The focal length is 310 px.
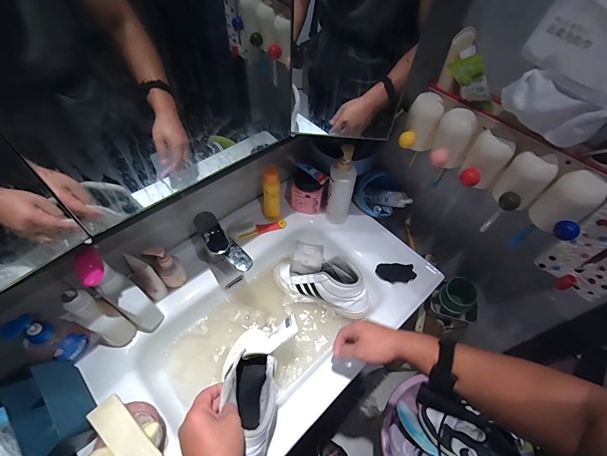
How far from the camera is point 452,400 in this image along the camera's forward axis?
462 mm

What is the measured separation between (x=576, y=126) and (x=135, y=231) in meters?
0.845

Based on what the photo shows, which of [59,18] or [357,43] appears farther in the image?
[357,43]

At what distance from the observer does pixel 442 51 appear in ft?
1.903

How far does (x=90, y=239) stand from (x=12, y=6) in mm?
585

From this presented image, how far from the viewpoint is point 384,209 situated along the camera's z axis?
93.0cm

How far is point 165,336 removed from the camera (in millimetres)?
765

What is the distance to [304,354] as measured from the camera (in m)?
0.767

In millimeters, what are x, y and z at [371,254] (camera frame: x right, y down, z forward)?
(188, 73, 858)

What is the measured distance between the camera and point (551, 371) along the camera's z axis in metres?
0.386

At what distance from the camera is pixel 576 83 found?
412 millimetres

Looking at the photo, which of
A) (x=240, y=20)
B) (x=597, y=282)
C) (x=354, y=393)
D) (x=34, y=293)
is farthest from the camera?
(x=354, y=393)

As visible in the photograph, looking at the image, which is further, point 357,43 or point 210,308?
point 357,43

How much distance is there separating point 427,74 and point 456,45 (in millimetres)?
82

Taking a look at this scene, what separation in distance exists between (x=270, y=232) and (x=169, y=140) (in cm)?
36.3

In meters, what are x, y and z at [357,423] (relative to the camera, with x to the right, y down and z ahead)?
(0.228, 0.819, 1.304)

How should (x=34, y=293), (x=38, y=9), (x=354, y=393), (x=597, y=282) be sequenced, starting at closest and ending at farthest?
1. (x=597, y=282)
2. (x=34, y=293)
3. (x=38, y=9)
4. (x=354, y=393)

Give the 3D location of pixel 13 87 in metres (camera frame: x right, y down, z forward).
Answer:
(-0.644, -0.313, 0.718)

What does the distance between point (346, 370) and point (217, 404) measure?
0.918 feet

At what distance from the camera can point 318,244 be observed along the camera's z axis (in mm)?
885

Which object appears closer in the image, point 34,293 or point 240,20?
point 34,293

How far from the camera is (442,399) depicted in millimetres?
473

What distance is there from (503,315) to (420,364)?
2.064ft
